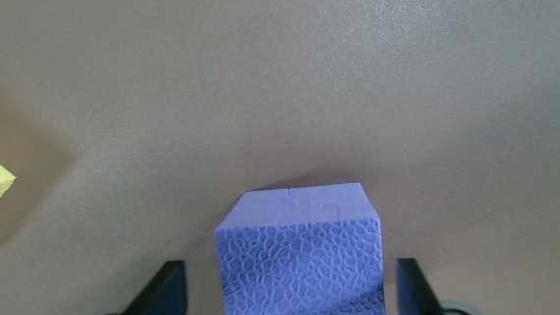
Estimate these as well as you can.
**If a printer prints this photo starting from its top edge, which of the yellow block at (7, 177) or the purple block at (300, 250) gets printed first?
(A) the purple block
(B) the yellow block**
(B) the yellow block

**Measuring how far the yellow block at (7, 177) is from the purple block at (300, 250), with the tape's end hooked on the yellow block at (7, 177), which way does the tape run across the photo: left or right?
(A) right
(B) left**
(A) right

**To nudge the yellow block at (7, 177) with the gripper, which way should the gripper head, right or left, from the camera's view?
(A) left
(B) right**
(A) left

